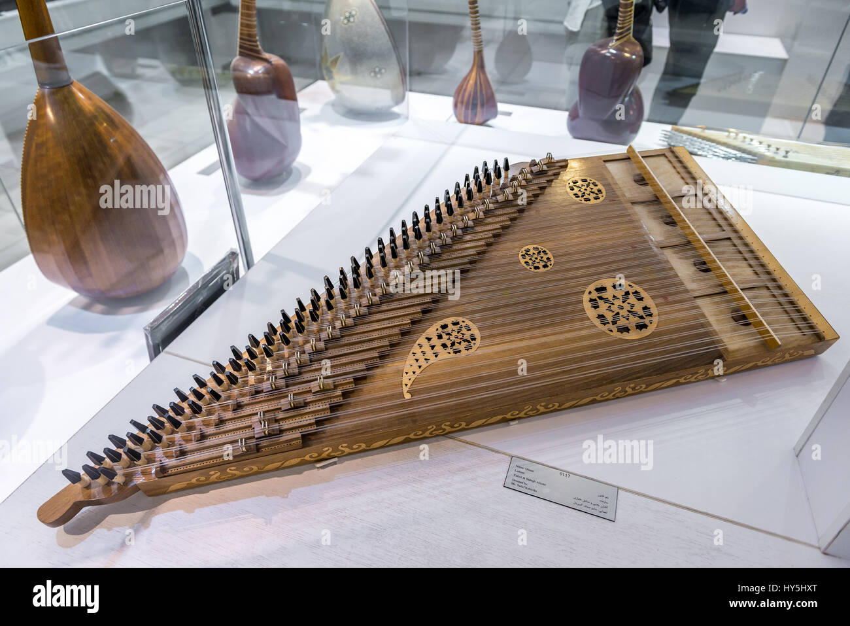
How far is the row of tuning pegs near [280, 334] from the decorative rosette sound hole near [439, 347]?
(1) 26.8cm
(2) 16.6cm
(2)
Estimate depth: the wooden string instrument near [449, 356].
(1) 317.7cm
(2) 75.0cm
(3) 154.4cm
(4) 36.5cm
(2)
